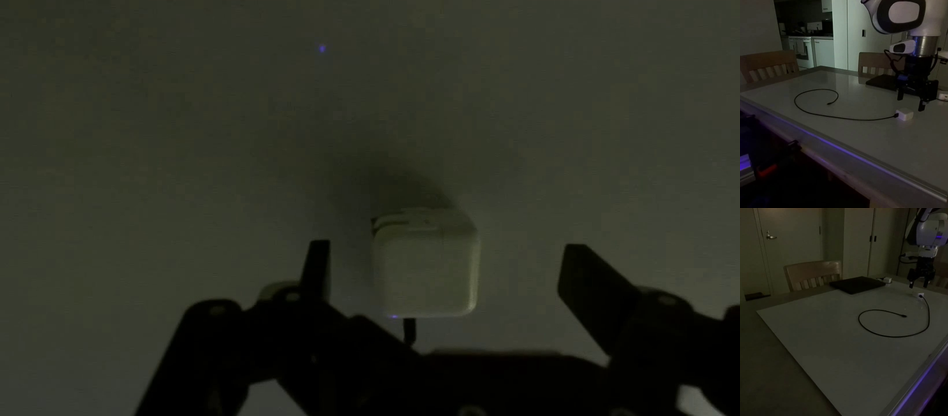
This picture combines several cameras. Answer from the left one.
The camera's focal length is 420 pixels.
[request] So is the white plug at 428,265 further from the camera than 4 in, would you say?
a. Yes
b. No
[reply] a.
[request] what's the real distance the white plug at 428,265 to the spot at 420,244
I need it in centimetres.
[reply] 1.0 cm
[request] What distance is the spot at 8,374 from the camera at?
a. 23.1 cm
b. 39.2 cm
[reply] a.
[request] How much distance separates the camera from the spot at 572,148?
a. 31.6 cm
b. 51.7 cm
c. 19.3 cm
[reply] c.
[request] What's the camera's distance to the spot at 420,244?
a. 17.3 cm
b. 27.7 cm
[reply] a.
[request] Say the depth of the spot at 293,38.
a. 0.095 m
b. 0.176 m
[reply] b.
